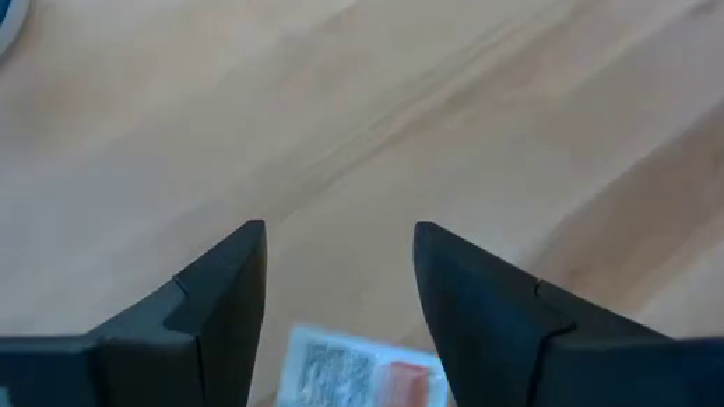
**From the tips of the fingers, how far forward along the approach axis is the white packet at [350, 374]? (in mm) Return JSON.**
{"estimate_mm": 39}

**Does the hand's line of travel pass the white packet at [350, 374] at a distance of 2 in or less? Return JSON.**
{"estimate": false}

